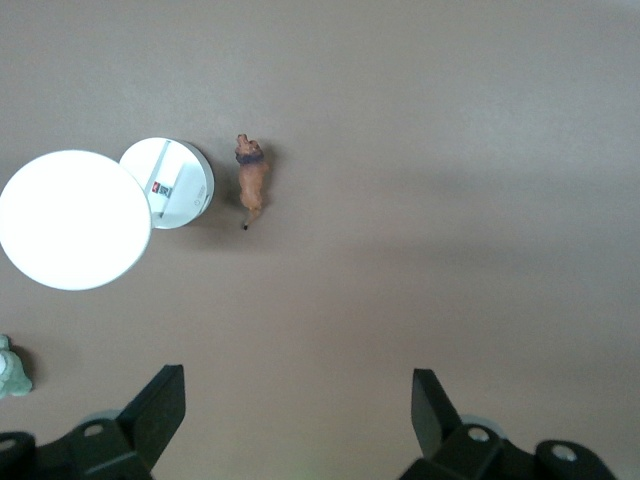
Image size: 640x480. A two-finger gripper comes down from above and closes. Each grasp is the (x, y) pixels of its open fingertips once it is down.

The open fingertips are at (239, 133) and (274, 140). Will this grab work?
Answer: No

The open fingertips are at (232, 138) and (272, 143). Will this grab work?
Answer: Yes

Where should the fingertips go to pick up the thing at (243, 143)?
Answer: [[233, 181], [273, 181]]

